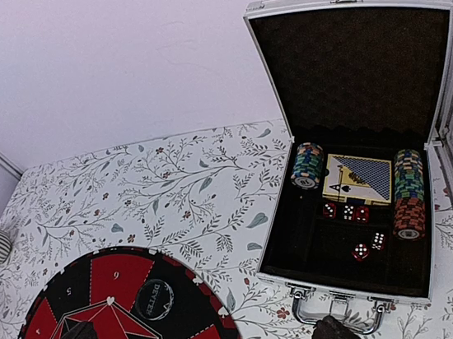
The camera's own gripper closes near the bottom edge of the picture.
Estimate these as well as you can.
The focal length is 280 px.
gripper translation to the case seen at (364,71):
right 175 mm / up 100 mm / forward 219 mm
